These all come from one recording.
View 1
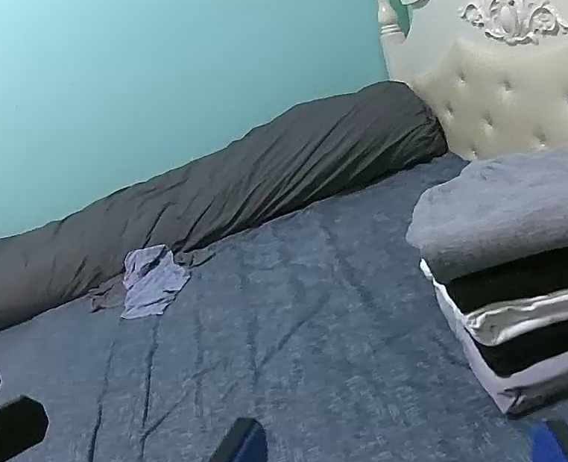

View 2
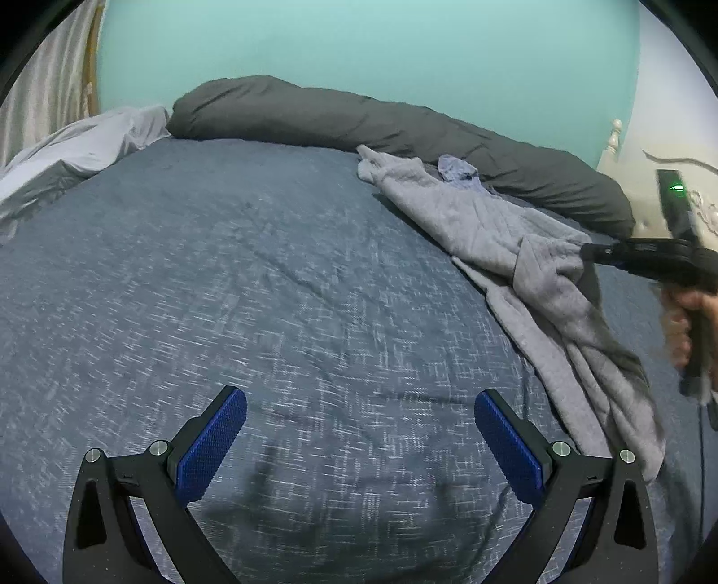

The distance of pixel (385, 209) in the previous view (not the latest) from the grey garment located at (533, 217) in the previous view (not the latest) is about 69.8 cm.
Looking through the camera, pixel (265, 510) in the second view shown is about 12.7 cm away.
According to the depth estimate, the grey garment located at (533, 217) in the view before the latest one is 36.5 cm from the camera.
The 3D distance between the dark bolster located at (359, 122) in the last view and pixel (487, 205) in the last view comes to 47.6 cm.
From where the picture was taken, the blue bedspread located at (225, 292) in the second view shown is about 24.1 cm away.
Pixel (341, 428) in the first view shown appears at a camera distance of 53.8 cm.
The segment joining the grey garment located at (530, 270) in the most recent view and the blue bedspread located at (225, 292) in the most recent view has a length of 32.1 cm.
